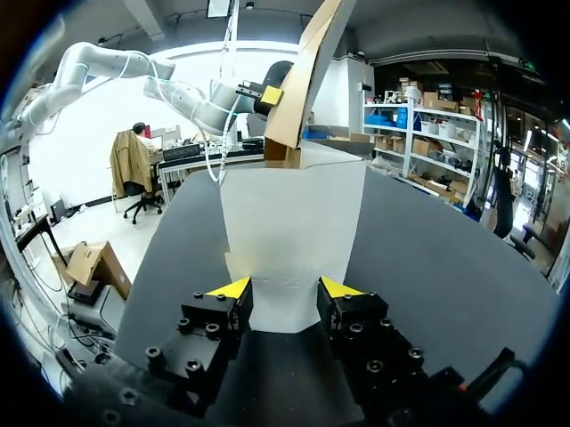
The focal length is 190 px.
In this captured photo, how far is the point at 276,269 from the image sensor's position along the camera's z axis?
108 mm

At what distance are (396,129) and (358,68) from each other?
1.676 metres

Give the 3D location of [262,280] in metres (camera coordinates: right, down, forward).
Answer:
(-0.015, 0.041, 0.110)

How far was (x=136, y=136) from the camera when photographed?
148.8 centimetres

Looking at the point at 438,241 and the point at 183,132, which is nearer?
the point at 438,241

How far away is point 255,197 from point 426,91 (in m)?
3.738

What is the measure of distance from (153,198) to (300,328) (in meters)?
2.788

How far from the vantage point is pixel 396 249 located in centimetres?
23.5

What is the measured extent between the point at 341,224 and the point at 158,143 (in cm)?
330.0

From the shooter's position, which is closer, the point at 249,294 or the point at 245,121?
the point at 249,294

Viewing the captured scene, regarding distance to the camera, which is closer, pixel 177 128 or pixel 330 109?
pixel 177 128

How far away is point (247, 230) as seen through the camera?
0.098 meters

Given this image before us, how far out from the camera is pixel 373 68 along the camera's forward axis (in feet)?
9.274

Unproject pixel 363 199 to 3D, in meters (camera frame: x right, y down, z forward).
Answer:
(0.175, -0.032, 0.405)

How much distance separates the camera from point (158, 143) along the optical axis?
235.4 centimetres

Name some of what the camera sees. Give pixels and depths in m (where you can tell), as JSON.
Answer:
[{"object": "counter", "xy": [427, 258], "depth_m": 0.209}, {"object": "brown panel", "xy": [307, 80]}]

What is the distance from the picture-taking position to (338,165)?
0.086m

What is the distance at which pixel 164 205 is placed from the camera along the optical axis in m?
2.267
